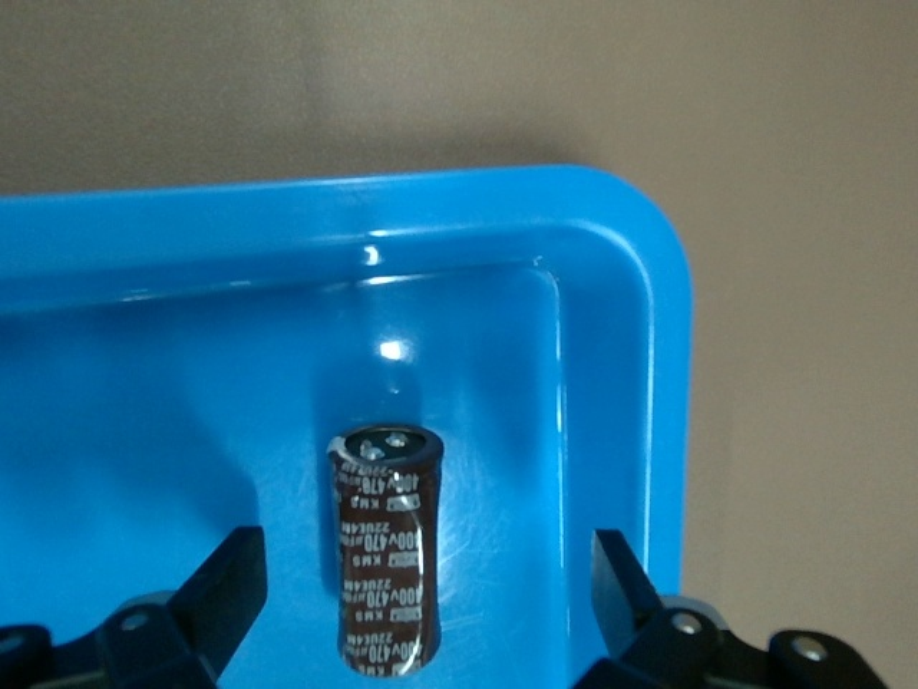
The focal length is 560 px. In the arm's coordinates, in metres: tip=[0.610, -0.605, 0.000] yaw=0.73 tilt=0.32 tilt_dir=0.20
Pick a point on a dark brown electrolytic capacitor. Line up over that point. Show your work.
Dark brown electrolytic capacitor: pixel (383, 546)
Going straight down, the gripper lands at: (428, 561)
Offset right in the image ≈ -0.015 m
Offset up in the image ≈ 0.020 m
Image right, in the arm's axes = (cos(yaw), sin(yaw)) = (cos(0.73), sin(0.73)) = (0.745, 0.667)
Image up, in the arm's axes = (-sin(yaw), cos(yaw)) = (-0.667, 0.745)
Move = offset right * image right + offset up * image up = -0.015 * (0.745, 0.667) + 0.020 * (-0.667, 0.745) = (-0.025, 0.005) m
Goal = tip + move = (0.610, -0.605) + (-0.025, 0.005) = (0.585, -0.600) m
Length of the move = sqrt((-0.025)^2 + 0.005^2) = 0.025 m
Already lined up (within 0.02 m)? 0.025 >= 0.02, so no
